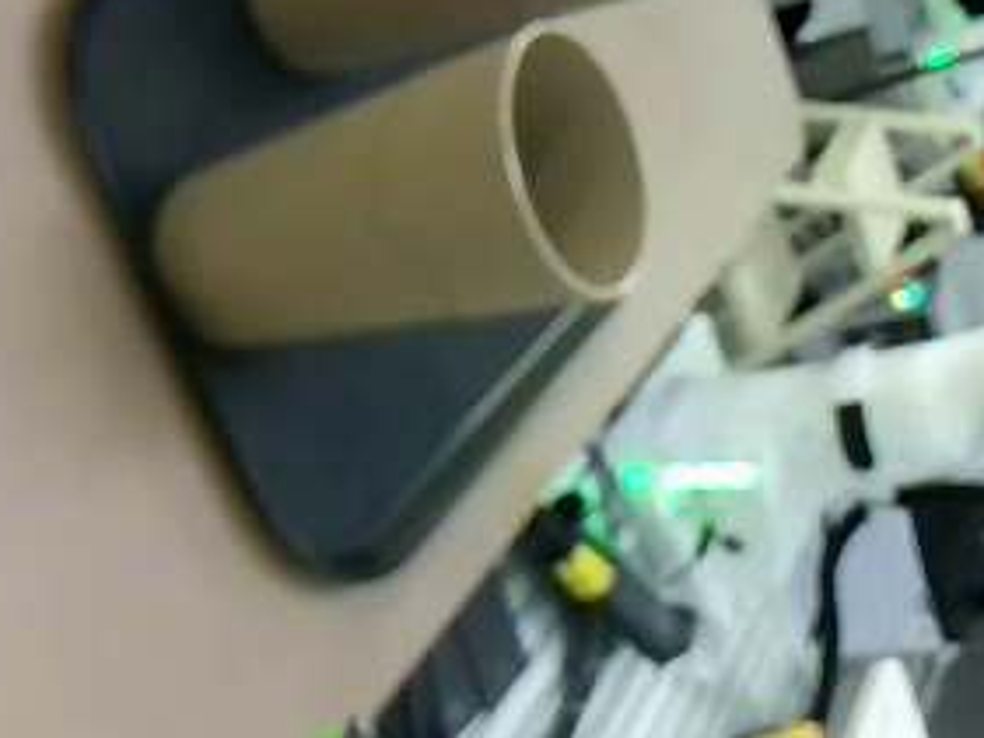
### How long is the cup at (x=470, y=194)? (Unit: inches) Round it. Answer in JSON.
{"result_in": 6}

### Quick check: width of the cup at (x=470, y=194)? (Unit: inches) Round it. Answer in JSON.
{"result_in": 3}

### Check which of the black tray and the cup at (x=470, y=194) is farther from the camera. Answer in JSON.
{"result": "black tray"}

